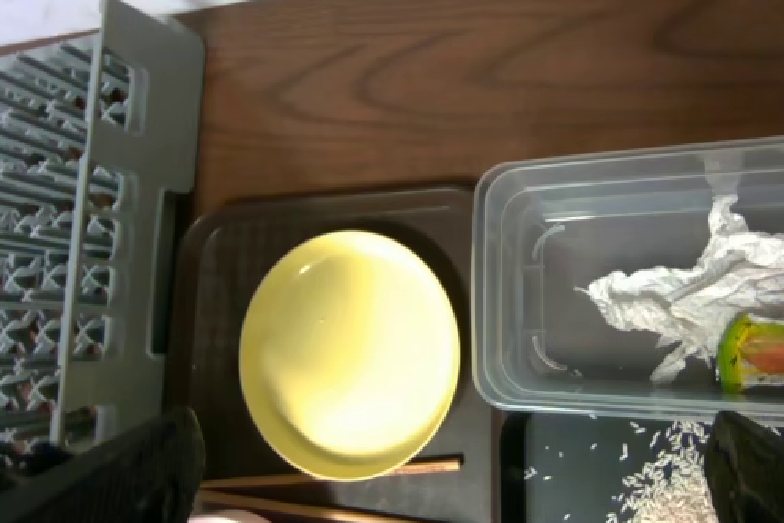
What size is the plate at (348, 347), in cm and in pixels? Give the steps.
Actual size ~ 18.6 cm
Edges: (349, 230), (349, 479)
Size in pixels = 479 - 230 = 249 px
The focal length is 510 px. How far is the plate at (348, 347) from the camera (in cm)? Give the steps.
Depth = focal length * actual size / size in pixels = 510 * 18.6 / 249 = 38.1 cm
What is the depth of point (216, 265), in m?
0.457
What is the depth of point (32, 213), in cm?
52.7
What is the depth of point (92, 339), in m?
0.391
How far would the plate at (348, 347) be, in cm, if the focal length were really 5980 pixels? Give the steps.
Depth = focal length * actual size / size in pixels = 5980 * 18.6 / 249 = 446.7 cm
